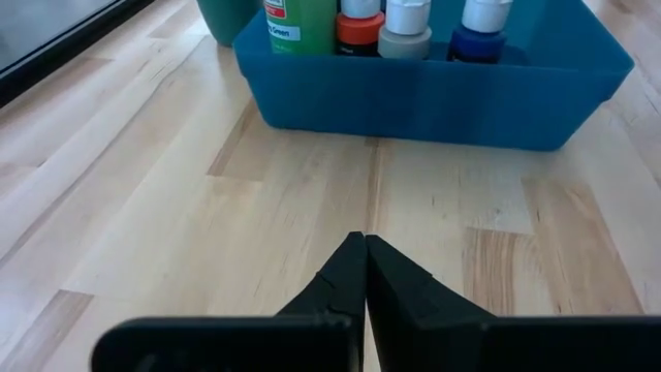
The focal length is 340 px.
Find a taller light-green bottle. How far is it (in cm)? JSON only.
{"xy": [302, 19], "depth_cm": 21.0}
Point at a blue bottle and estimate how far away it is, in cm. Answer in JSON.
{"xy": [478, 35], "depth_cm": 20.6}
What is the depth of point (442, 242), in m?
0.199
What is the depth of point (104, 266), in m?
0.196
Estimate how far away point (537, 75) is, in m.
0.196
